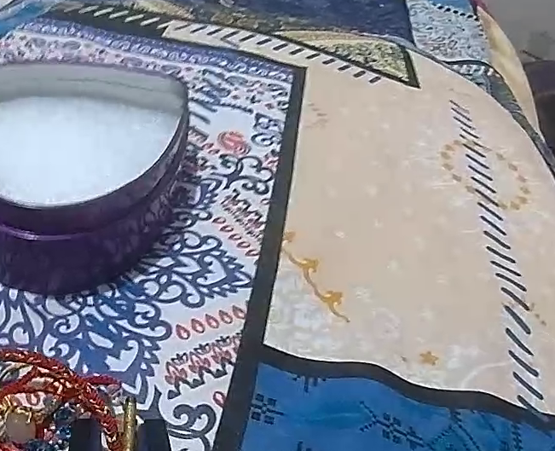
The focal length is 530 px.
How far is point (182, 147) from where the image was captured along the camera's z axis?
0.607 feet

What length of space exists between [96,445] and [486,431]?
4.67 inches

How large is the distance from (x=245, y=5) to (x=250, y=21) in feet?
0.584

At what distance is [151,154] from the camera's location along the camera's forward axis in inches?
6.68

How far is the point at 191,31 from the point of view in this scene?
1.022 feet

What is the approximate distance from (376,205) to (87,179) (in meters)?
0.124

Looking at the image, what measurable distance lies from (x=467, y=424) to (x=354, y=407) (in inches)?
1.58

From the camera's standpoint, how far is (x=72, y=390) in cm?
12.5

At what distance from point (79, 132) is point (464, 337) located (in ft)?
0.521

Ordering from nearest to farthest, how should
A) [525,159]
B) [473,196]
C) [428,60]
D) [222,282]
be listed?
[222,282], [473,196], [525,159], [428,60]

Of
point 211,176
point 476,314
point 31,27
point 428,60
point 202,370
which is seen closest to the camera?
point 202,370

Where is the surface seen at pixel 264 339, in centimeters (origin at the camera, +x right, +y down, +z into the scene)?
(-0.3, 3.4, 15.9)

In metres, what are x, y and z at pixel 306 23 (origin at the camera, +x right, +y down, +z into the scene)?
(0.029, -0.145, 0.364)

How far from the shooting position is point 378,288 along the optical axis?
0.630 ft

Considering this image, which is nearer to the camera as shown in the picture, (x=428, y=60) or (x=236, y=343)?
(x=236, y=343)

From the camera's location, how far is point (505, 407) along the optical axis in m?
0.161

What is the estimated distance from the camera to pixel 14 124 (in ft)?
0.588

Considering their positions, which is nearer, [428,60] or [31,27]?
[31,27]

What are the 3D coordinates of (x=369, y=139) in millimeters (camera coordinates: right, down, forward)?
(49, -44, 268)

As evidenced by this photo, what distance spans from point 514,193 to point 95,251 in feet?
0.729

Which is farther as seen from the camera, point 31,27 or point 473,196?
point 31,27

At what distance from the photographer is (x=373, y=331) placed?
17.5cm

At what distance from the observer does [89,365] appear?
0.134 meters
